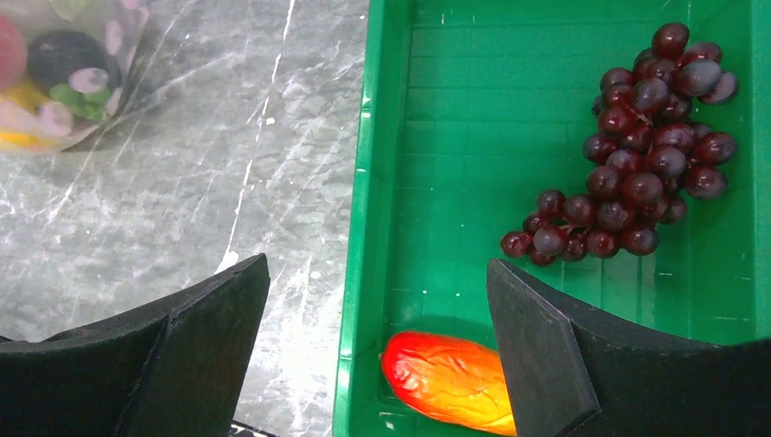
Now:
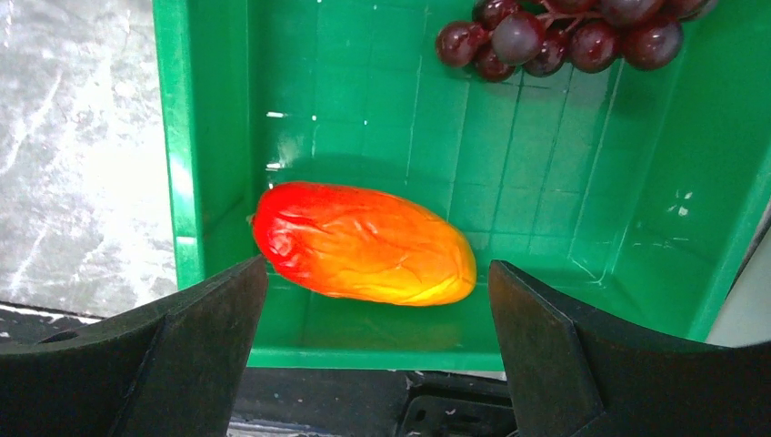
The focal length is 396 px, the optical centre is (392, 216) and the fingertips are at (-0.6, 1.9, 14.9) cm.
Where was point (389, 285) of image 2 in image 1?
[474, 408]
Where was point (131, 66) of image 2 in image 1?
[321, 261]
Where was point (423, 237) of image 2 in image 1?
[496, 371]
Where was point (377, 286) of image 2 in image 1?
[465, 408]
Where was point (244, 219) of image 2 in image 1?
[376, 356]
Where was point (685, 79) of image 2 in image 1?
[695, 261]
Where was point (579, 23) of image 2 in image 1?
[589, 229]
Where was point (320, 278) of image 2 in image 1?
[424, 397]
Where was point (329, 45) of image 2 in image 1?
[434, 247]
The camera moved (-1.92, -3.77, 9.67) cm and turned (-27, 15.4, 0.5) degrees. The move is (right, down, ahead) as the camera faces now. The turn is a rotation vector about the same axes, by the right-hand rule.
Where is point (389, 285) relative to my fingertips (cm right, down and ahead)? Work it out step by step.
In image 1: (474, 408)
Lens distortion: small
With the camera's turn undone = (474, 408) rotated by (27, -15.4, -0.5) degrees = (362, 206)
Shift in y = 206 - 285 = -79 px
Pixels from centre = 206 - 216 = -10 px
Depth = (focal length * move down - pixels from centre * move ahead) / shift = (396 * (-3.77) - (-10) * 9.67) / (-79) = (-1492.92 - (-96.7)) / (-79) = -1396.22 / (-79) = 17.7 cm
Right of the camera = (x - centre x) * depth / focal length = (389 - 392) * 17.7 / 396 = -0.1 cm
Down from the camera = (y - centre y) * depth / focal length = (285 - 216) * 17.7 / 396 = 3.1 cm
From the fingertips = (right, down, depth) - fingertips = (-0.1, 3.1, 17.7) - (-0.6, 1.9, 14.9) = (0.5, 1.2, 2.8) cm
Between the fingers? no
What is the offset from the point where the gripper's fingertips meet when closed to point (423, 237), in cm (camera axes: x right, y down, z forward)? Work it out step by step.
In image 1: (496, 371)
Lens distortion: small
With the camera's turn undone = (496, 371) rotated by (27, -15.4, -0.5) degrees = (383, 174)
Shift in y = 174 - 237 = -63 px
Pixels from centre = 174 - 216 = -42 px
Depth = (focal length * move down - pixels from centre * move ahead) / shift = (396 * (-3.77) - (-42) * 9.67) / (-63) = (-1492.92 - (-406.14)) / (-63) = -1086.78 / (-63) = 17.3 cm
Right of the camera = (x - centre x) * depth / focal length = (423 - 392) * 17.3 / 396 = 1.4 cm
Down from the camera = (y - centre y) * depth / focal length = (237 - 216) * 17.3 / 396 = 0.9 cm
From the fingertips = (right, down, depth) - fingertips = (1.4, 0.9, 17.3) - (-0.6, 1.9, 14.9) = (2.0, -1.0, 2.4) cm
Between the fingers? no
